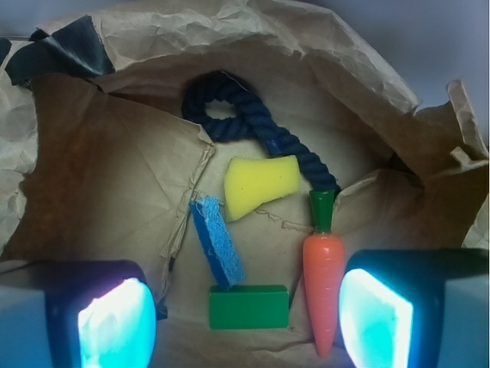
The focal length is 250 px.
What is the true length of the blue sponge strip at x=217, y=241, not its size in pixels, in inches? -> 2.6 in
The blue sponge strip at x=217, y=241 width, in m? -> 0.021 m
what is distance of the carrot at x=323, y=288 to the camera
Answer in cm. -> 17.3 cm
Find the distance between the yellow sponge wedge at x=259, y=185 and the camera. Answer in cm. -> 17.4 cm
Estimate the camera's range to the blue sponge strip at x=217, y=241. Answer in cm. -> 17.5 cm
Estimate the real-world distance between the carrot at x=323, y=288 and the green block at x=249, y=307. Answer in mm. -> 57 mm
